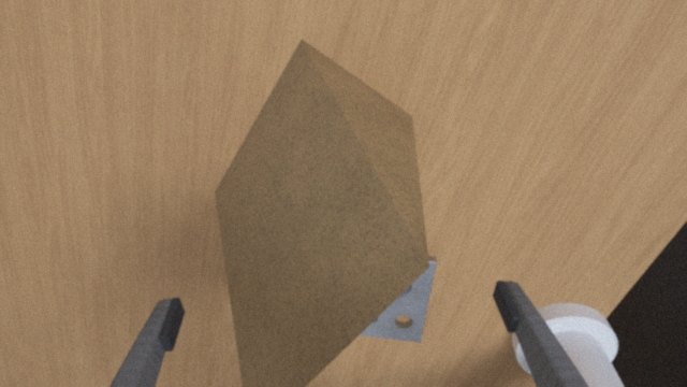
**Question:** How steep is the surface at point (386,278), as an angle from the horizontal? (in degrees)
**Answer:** 61 degrees

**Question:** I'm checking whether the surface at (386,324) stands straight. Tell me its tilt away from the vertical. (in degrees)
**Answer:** 90 degrees

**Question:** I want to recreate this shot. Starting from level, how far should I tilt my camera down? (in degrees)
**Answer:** 60 degrees

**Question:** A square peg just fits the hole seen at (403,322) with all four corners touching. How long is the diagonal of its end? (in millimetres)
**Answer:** 18 mm

